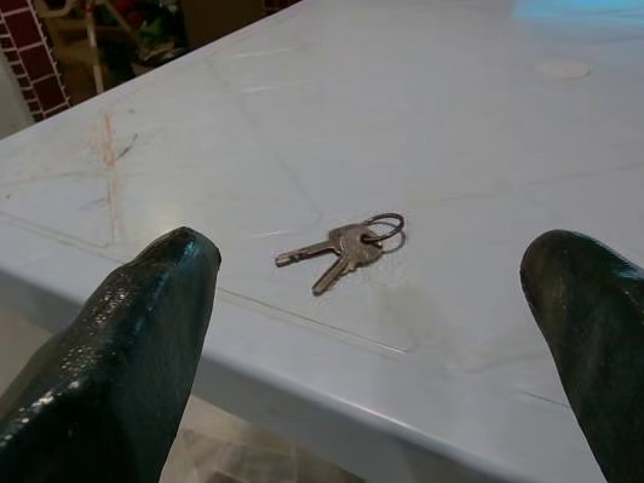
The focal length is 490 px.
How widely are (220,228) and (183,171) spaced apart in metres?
0.077

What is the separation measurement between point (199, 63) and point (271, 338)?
15.47 inches

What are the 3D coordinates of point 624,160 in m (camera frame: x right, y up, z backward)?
(0.182, 0.049, -0.291)

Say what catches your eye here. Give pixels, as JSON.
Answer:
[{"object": "ring", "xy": [401, 222]}]

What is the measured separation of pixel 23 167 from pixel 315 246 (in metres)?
0.241

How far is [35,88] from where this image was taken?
0.770 metres

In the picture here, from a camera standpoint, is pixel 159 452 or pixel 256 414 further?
pixel 256 414

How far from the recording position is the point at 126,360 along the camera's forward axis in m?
0.064

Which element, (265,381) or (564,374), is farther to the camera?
(265,381)

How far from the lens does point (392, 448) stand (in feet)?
0.578

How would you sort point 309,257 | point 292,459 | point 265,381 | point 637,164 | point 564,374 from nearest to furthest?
1. point 564,374
2. point 265,381
3. point 309,257
4. point 637,164
5. point 292,459

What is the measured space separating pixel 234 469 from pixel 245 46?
2.416 ft

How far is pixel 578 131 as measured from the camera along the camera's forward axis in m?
0.325

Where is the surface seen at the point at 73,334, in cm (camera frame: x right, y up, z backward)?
(-3.3, -1.2, -6.5)

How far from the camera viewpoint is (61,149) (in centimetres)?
36.9

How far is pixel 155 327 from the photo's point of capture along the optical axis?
0.233 ft

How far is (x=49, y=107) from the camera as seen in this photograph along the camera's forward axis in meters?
0.796

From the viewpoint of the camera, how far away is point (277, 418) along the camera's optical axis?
0.659 feet
